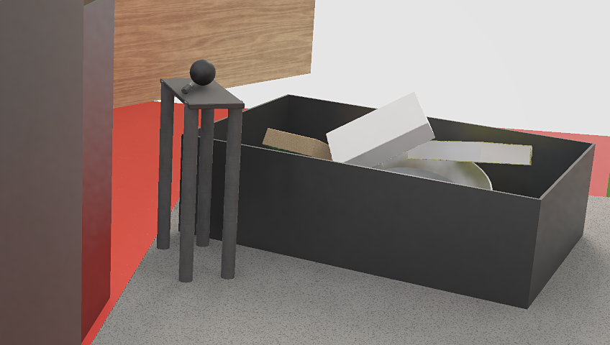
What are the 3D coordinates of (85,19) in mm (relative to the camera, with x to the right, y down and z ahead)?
(-623, -435, 3178)

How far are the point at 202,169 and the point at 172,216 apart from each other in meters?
0.204

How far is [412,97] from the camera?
188.2 centimetres

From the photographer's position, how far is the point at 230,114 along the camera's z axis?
1621 mm

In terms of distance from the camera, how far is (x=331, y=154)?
1853 millimetres

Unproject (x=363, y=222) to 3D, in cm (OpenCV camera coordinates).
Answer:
(9.1, 7.8, 173.2)

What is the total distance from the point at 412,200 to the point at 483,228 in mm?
115

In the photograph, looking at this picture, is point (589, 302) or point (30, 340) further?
point (30, 340)

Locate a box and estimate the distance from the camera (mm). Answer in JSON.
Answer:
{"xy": [381, 134], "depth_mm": 1830}

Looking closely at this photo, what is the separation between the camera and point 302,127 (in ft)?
7.173

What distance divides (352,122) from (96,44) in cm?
160.8

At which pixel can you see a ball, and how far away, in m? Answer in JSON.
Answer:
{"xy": [202, 72], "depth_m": 1.686}

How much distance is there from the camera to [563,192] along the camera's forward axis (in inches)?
69.00

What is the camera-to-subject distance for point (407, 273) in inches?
67.69

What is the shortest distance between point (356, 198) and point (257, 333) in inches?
12.43

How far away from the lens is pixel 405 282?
1.722 m

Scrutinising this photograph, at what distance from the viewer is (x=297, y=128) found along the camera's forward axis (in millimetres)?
2191

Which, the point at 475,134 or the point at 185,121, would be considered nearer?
the point at 185,121
